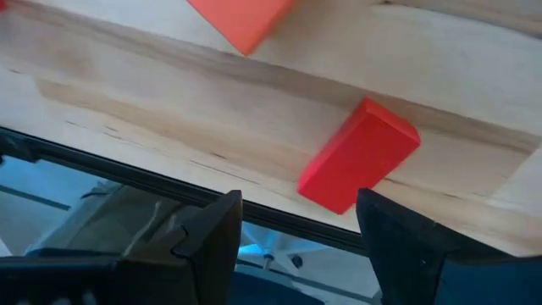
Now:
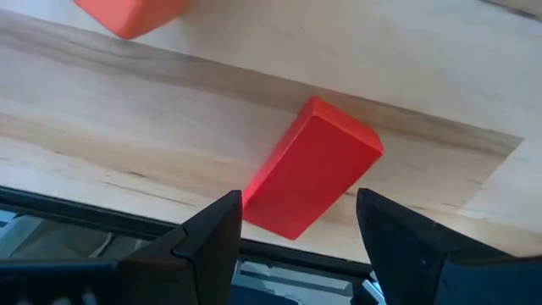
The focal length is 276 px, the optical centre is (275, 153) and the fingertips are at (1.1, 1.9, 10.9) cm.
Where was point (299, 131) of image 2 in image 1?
[354, 124]
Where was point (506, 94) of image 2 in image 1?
[530, 100]
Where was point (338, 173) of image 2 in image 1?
[382, 159]
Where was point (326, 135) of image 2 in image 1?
[375, 127]
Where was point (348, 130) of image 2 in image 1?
[393, 124]
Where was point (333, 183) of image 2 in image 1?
[377, 167]
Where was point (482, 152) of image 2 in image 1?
[509, 148]
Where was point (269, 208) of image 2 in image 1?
[324, 186]
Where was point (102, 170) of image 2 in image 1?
[190, 150]
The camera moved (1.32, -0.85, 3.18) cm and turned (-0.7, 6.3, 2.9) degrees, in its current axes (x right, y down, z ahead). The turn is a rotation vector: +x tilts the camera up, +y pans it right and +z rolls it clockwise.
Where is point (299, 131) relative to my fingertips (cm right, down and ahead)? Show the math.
Same point in image 1: (354, 124)
Lens distortion: small
Corrected for the turn = (354, 124) rotated by (0.7, -6.3, -2.9) degrees = (321, 118)
Parallax in x = 321 - 299 = 22 px
Pixels from centre = 321 - 275 = 46 px
Depth = (focal length * move right - pixels from centre * move ahead) / parallax = (276 * 1.32 - 46 * 3.18) / 22 = (364.32 - 146.28) / 22 = 218.04 / 22 = 9.9 cm
Right of the camera = (x - centre x) * depth / focal length = (299 - 275) * 9.9 / 276 = 0.9 cm
Down from the camera = (y - centre y) * depth / focal length = (131 - 153) * 9.9 / 276 = -0.8 cm
Offset = (right, down, depth) - fingertips = (0.9, -0.8, 9.9) - (1.1, 1.9, 10.9) = (-0.2, -2.7, -1.0) cm
Would closing now pinch that exact spot? no
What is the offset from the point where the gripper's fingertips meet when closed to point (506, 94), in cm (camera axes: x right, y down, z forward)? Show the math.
Same point in image 1: (530, 100)
Lens distortion: small
Corrected for the turn = (530, 100) rotated by (0.7, -6.3, -2.9) degrees = (477, 90)
Parallax in x = 477 - 506 = -29 px
Pixels from centre = 477 - 275 = 202 px
Depth = (focal length * move right - pixels from centre * move ahead) / parallax = (276 * 1.32 - 202 * 3.18) / (-29) = (364.32 - 642.36) / (-29) = -278.04 / (-29) = 9.6 cm
Right of the camera ~ 8.2 cm
Down from the camera ~ -2.1 cm
Offset = (right, down, depth) - fingertips = (8.2, -2.1, 9.6) - (1.1, 1.9, 10.9) = (7.1, -4.0, -1.3) cm
Would closing now pinch that exact spot? no
